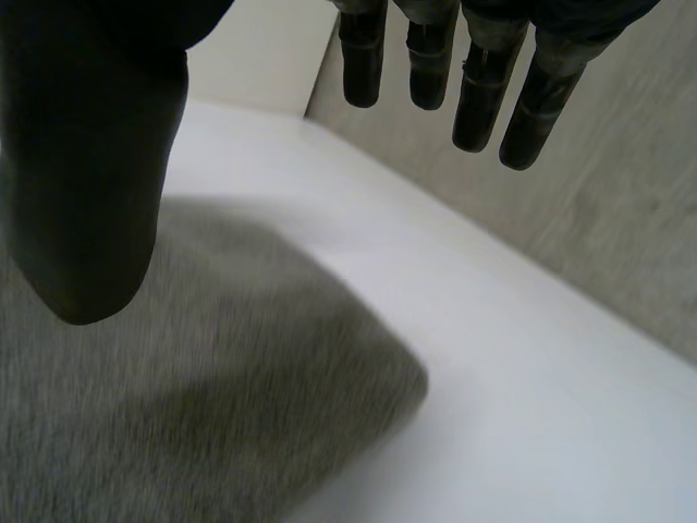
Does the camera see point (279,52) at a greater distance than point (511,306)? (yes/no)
yes
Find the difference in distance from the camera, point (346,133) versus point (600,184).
29.5 centimeters
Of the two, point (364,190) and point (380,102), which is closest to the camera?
point (364,190)
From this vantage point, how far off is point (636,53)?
55.4 centimeters
